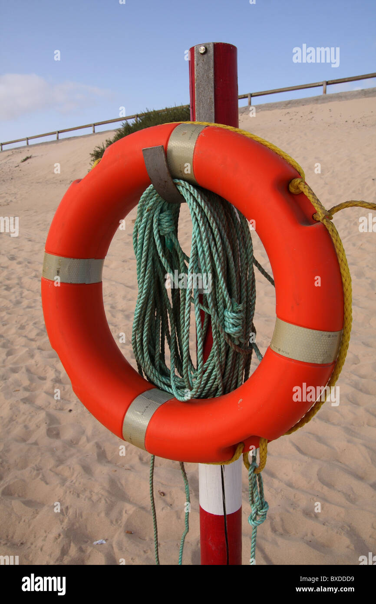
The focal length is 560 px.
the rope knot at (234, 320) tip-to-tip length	0.3 feet
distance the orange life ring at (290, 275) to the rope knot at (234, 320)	0.6 feet
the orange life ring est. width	2.5 feet
